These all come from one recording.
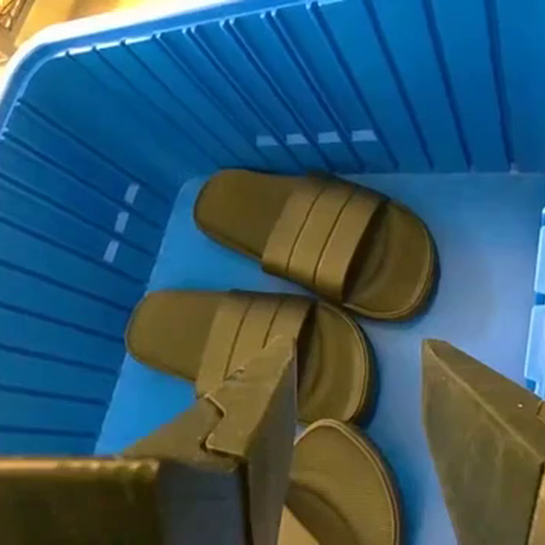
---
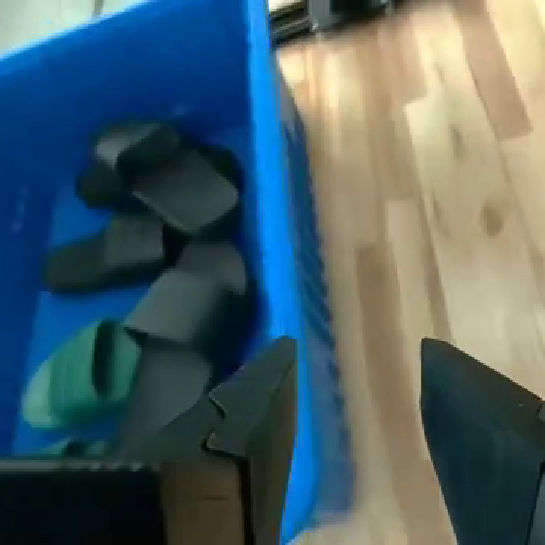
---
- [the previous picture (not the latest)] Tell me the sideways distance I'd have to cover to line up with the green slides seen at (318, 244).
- Left 14 mm
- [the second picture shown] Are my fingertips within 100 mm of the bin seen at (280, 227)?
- Nope
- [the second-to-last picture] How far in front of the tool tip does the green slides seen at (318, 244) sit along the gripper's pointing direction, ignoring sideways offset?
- About 285 mm
